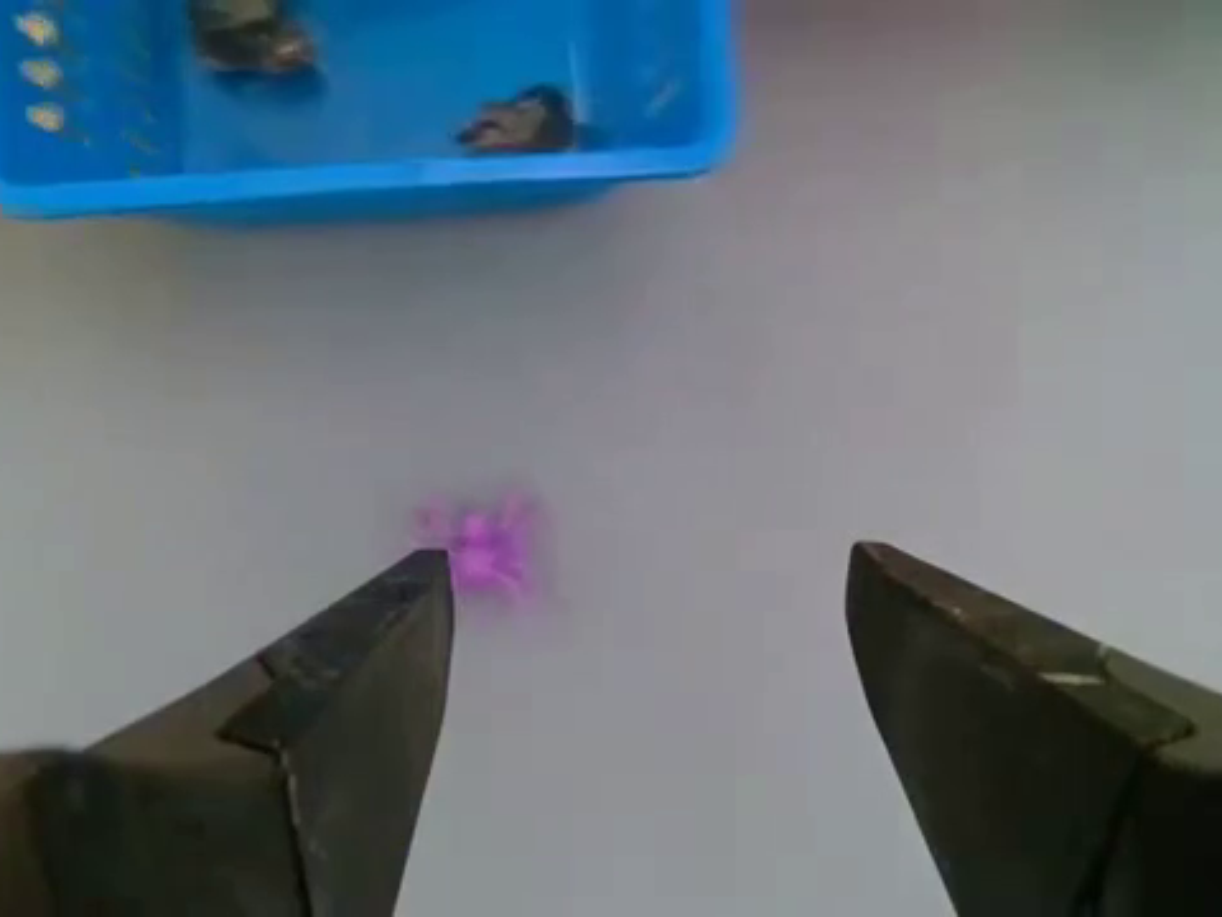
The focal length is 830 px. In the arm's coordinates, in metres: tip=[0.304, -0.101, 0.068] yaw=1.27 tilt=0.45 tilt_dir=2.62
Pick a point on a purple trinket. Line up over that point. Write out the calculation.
Purple trinket: pixel (490, 541)
Going straight down, the gripper lands at: (582, 569)
Error right in the image ≈ -0.020 m
Error up in the image ≈ 0.006 m
Image right, in the arm's axes = (cos(yaw), sin(yaw)) = (cos(1.27), sin(1.27)) = (0.296, 0.955)
Image up, in the arm's axes = (-sin(yaw), cos(yaw)) = (-0.955, 0.296)
Move = error right · image right + error up · image up = -0.020 · (0.296, 0.955) + 0.006 · (-0.955, 0.296) = (-0.012, -0.017) m
Target = tip + move = (0.304, -0.101) + (-0.012, -0.017) = (0.292, -0.118) m
Distance to move = √((-0.012)² + (-0.017)²) = 0.021 m
Lined up before moving (within 0.02 m)? 0.021 ≥ 0.02, so no
